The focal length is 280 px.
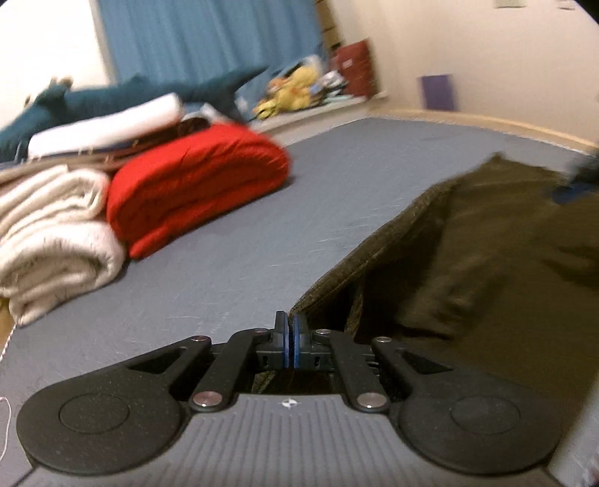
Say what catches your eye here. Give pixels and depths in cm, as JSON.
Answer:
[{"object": "white blanket", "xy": [49, 235], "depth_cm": 57.8}, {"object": "folded red blanket", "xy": [195, 187], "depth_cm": 74.4}]

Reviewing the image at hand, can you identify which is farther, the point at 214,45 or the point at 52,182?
the point at 214,45

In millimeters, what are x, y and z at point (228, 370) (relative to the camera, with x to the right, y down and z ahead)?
(-17, 34, 76)

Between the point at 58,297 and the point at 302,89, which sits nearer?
the point at 58,297

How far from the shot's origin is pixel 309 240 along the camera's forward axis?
1.887ft

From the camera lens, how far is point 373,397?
0.200ft

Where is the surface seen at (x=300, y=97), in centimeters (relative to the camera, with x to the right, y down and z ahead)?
(8.4, -89.5, 143.8)

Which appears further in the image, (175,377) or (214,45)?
(214,45)

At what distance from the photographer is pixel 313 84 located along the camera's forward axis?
1443mm

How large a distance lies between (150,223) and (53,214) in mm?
326

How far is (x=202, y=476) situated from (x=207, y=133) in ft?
2.79

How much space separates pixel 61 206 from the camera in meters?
0.61

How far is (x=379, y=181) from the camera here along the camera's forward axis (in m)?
0.70

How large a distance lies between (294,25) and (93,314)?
227.3 centimetres

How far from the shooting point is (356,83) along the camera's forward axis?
4.610 ft

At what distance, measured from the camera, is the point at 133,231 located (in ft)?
2.38

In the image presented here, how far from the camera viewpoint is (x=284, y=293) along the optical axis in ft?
1.51

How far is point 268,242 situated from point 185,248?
10.27 inches
